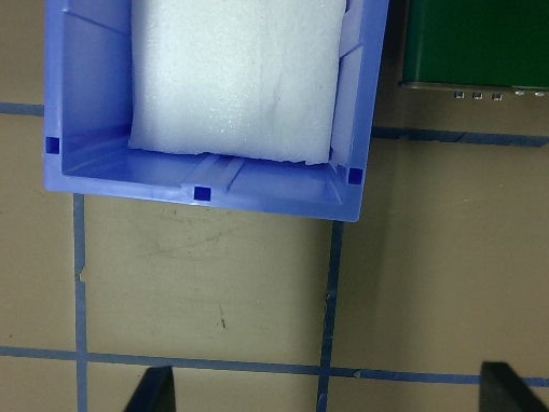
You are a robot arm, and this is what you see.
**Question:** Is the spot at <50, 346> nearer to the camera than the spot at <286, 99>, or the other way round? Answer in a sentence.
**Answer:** The nearer to the camera, of the spot at <286, 99> and the spot at <50, 346>, is the spot at <286, 99>.

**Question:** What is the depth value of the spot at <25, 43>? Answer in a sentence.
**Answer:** The spot at <25, 43> is at a depth of 431 mm.

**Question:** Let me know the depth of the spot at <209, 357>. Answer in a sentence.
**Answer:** The spot at <209, 357> has a depth from the camera of 495 mm.

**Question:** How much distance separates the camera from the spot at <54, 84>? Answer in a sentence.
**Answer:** The camera sees the spot at <54, 84> at a depth of 306 mm.

